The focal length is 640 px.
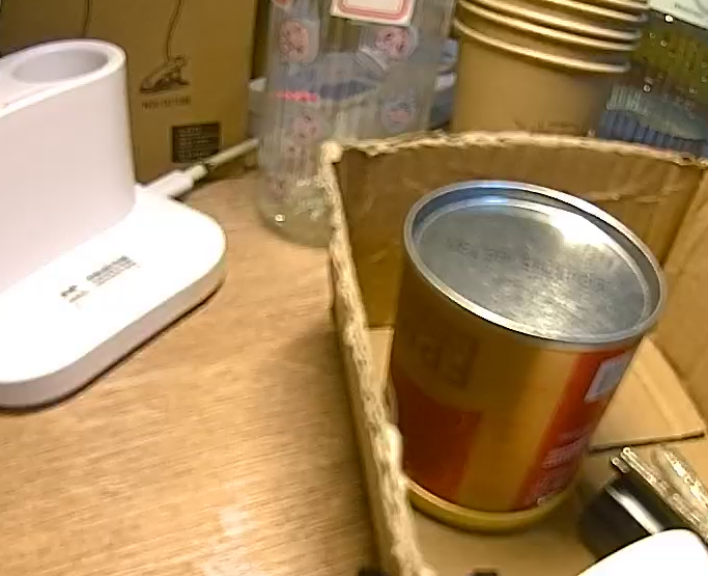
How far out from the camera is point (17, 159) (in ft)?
0.562

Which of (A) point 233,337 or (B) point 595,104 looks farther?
(B) point 595,104

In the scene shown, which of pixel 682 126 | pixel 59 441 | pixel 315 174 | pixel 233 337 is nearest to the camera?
pixel 59 441

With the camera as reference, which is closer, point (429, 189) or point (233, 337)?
point (429, 189)

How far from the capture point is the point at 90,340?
6.75 inches

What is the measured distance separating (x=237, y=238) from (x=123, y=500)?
12.0 centimetres

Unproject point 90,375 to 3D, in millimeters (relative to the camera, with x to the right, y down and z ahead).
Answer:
(-76, 22, 172)

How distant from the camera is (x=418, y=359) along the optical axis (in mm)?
126

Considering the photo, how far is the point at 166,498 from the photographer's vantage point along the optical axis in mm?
147

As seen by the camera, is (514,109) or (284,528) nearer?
(284,528)

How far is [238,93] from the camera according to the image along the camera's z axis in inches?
10.36

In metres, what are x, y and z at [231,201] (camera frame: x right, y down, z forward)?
(-0.051, -0.037, 0.263)

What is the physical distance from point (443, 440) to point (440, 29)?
0.454ft

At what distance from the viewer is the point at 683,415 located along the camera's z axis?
176 mm

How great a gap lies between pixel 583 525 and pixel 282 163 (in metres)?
0.156

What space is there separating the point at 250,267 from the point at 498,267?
0.393 ft

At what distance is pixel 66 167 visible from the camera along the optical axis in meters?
0.189

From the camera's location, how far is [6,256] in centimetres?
18.1

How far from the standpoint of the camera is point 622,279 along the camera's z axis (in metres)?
0.126

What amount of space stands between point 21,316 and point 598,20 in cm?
21.2

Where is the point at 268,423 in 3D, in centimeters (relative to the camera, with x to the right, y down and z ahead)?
(-2.3, 3.6, 16.9)

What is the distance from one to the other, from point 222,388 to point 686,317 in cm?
14.7

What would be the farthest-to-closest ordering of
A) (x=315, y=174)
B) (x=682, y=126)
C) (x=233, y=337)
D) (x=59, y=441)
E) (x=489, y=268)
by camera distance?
(x=682, y=126) → (x=315, y=174) → (x=233, y=337) → (x=59, y=441) → (x=489, y=268)
